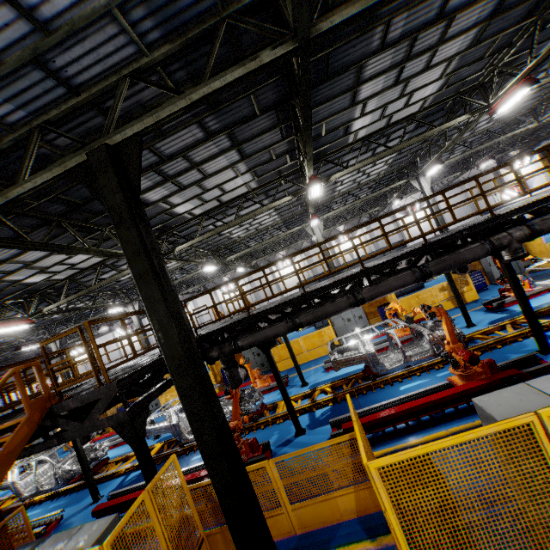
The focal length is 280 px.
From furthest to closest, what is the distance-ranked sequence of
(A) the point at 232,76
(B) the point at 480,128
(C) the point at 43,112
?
1. (B) the point at 480,128
2. (C) the point at 43,112
3. (A) the point at 232,76

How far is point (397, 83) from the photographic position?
851 centimetres

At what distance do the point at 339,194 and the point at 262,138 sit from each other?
456 inches

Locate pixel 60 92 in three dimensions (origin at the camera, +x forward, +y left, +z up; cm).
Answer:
(471, 367, 313)

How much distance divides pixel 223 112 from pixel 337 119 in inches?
173

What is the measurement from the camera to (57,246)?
7.74m

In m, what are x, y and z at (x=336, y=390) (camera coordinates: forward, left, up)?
(11.05, -2.47, -4.64)

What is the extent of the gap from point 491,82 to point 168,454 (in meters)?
19.0

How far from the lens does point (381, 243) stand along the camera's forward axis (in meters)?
33.2

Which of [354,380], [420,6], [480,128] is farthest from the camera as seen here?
[480,128]

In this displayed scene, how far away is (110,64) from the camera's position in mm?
4586

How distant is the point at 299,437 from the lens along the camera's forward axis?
28.9ft

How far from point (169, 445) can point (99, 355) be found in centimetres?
926

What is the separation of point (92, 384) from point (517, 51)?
57.0ft

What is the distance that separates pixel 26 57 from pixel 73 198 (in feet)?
14.5

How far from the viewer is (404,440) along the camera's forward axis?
22.4 feet

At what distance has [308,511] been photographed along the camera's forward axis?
5477mm

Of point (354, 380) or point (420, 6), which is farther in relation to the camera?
point (354, 380)

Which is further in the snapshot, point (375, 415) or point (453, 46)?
point (453, 46)

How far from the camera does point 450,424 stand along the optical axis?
6723 mm

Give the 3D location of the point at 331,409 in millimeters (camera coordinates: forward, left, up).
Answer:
(9742, -1994, -4765)

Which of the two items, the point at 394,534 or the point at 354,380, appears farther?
the point at 354,380

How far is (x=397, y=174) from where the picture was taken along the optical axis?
20.1 metres
